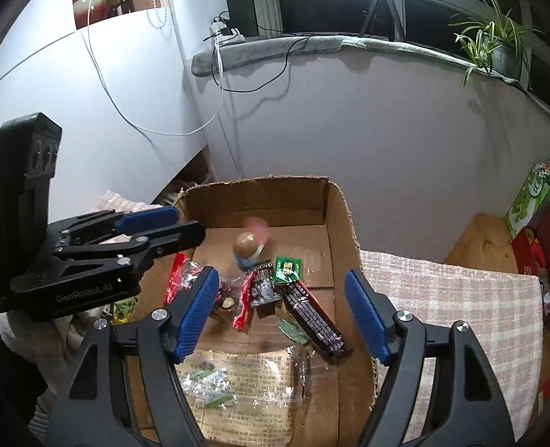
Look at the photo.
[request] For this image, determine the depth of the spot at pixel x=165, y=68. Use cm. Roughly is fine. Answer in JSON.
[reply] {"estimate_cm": 45}
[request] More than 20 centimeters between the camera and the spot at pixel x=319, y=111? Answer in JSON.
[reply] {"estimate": true}
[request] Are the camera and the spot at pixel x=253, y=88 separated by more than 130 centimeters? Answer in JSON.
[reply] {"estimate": false}
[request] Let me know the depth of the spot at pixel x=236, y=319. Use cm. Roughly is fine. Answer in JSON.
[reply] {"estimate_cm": 18}
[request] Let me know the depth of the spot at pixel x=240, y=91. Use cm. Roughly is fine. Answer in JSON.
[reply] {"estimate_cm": 52}
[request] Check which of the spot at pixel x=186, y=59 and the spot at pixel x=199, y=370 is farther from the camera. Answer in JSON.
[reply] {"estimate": "spot at pixel x=186, y=59"}
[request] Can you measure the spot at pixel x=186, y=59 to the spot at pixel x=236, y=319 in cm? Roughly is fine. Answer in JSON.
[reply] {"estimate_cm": 70}
